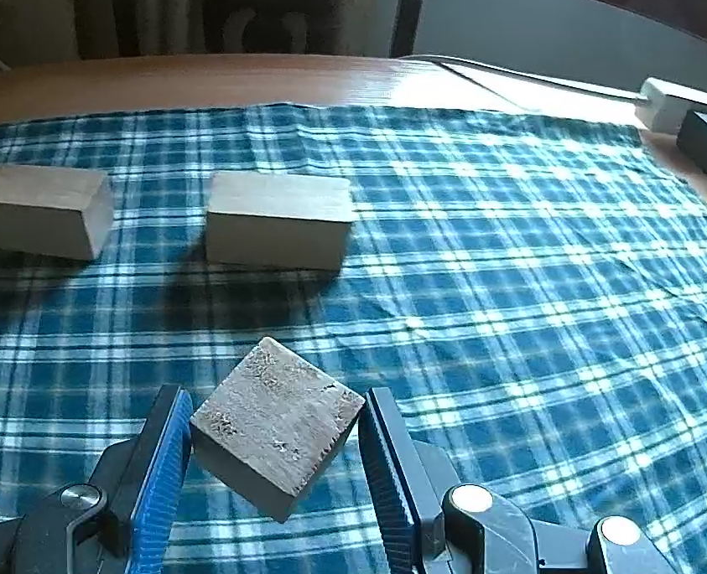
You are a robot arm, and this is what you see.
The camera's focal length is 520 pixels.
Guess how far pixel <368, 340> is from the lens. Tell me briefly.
Maybe 20.3 centimeters.
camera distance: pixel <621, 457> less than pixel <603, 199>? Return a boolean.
True
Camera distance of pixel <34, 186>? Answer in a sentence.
It's about 19.0 centimeters away.
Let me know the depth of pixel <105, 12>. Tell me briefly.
49.7 centimeters, roughly.
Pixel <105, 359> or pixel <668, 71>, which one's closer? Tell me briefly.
Closer: pixel <105, 359>
